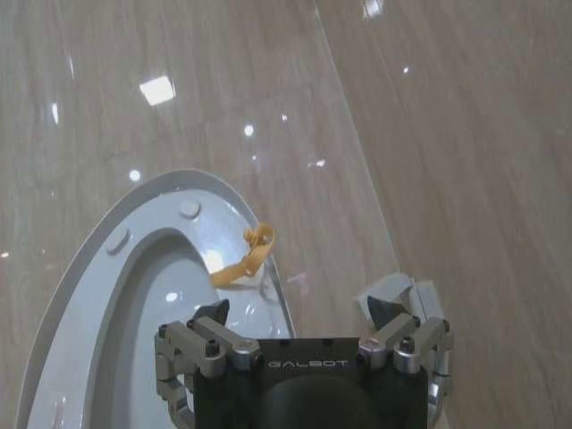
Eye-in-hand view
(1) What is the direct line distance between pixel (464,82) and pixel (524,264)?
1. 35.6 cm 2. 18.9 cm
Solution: 2
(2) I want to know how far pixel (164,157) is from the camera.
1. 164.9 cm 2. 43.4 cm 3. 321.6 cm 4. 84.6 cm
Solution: 4
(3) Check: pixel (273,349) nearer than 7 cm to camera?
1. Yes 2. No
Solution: 2
